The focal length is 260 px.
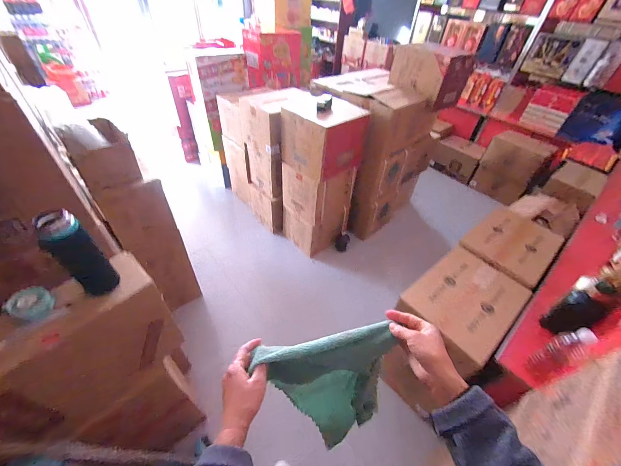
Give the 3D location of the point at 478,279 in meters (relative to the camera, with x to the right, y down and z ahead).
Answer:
(0.692, 0.190, 1.086)

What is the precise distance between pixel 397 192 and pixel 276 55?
1.463 m

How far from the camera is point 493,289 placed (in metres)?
1.043

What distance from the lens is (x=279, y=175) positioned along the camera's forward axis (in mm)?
1745

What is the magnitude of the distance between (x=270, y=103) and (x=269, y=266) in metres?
1.081

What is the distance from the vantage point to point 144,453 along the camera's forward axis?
0.749m

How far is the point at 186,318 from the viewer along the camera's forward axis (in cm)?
143.3

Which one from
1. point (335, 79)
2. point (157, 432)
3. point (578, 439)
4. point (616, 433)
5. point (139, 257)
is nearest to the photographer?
point (616, 433)

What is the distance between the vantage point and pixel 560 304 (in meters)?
0.932

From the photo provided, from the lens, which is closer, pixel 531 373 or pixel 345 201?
pixel 531 373

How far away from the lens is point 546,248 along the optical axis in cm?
121.1

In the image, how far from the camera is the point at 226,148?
2.091 metres

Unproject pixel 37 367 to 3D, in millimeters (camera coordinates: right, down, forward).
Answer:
(-580, 284, 560)

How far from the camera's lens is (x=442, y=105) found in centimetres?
170.7

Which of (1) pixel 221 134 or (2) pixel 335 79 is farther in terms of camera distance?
(1) pixel 221 134

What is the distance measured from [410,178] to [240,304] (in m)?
1.509

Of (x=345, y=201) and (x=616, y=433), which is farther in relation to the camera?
(x=345, y=201)

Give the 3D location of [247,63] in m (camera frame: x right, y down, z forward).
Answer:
(-0.491, -1.328, 2.070)

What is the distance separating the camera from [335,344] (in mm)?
454

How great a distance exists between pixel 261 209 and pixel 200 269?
611 mm

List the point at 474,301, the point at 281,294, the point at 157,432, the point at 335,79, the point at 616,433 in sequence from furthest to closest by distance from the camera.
the point at 281,294 > the point at 335,79 > the point at 474,301 > the point at 157,432 > the point at 616,433

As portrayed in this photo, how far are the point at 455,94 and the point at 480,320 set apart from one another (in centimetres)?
145.0

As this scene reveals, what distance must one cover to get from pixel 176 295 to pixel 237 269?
541 millimetres
